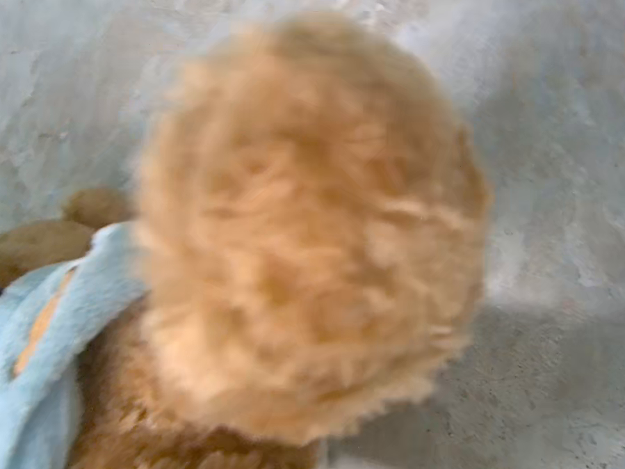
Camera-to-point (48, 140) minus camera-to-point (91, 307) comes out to 21.0cm.
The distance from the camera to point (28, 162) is 36.5cm.
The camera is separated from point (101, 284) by 15.3cm.
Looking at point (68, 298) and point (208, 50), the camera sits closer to point (68, 298).
